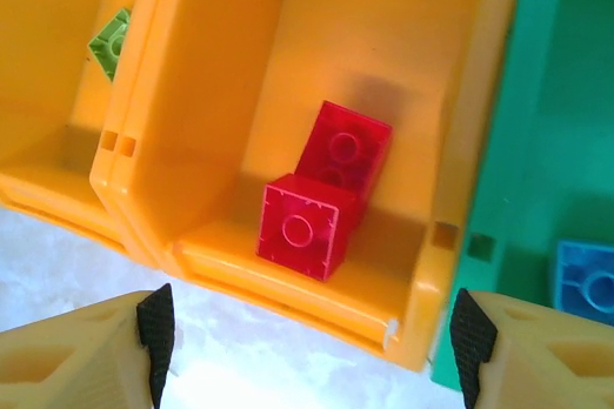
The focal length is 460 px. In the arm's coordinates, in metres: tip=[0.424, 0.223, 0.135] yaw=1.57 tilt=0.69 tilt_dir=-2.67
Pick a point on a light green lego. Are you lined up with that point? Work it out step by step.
Light green lego: at (105, 45)
Going straight down, the gripper lands at: (405, 258)
Gap right in the image ≈ -0.163 m
Gap up in the image ≈ 0.114 m
Image right, in the arm's axes = (cos(yaw), sin(yaw)) = (cos(1.57), sin(1.57)) = (0.001, 1.000)
Image up, in the arm's axes = (-sin(yaw), cos(yaw)) = (-1.000, 0.001)
Move = gap right × image right + gap up × image up = -0.163 × (0.001, 1.000) + 0.114 × (-1.000, 0.001) = (-0.114, -0.163) m
New position = tip + move = (0.424, 0.223) + (-0.114, -0.163) = (0.310, 0.060) m
Length of the move = √((-0.114)² + (-0.163)²) = 0.199 m
Lined up (within 0.02 m)? 0.199 ≥ 0.02, so no
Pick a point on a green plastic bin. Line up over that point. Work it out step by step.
Green plastic bin: at (586, 139)
Going straight down, the gripper lands at: (405, 258)
Gap right in the image ≈ 0.075 m
Gap up in the image ≈ 0.049 m
Image right, in the arm's axes = (cos(yaw), sin(yaw)) = (cos(1.57), sin(1.57)) = (0.001, 1.000)
Image up, in the arm's axes = (-sin(yaw), cos(yaw)) = (-1.000, 0.001)
Move = gap right × image right + gap up × image up = 0.075 × (0.001, 1.000) + 0.049 × (-1.000, 0.001) = (-0.049, 0.075) m
New position = tip + move = (0.424, 0.223) + (-0.049, 0.075) = (0.375, 0.298) m
Length of the move = √((-0.049)² + 0.075²) = 0.090 m
Lined up before moving (within 0.02 m)? 0.090 ≥ 0.02, so no
